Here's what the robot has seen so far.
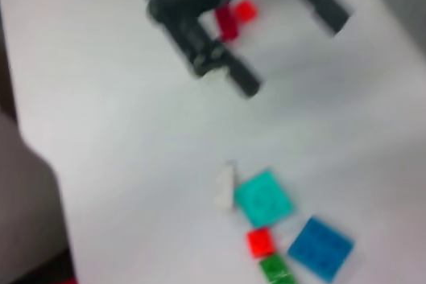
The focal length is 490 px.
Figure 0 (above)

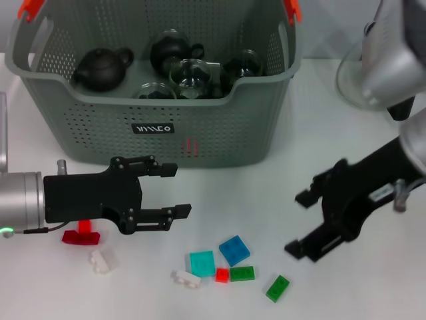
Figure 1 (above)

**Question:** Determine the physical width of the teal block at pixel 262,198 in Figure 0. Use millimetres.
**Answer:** 32

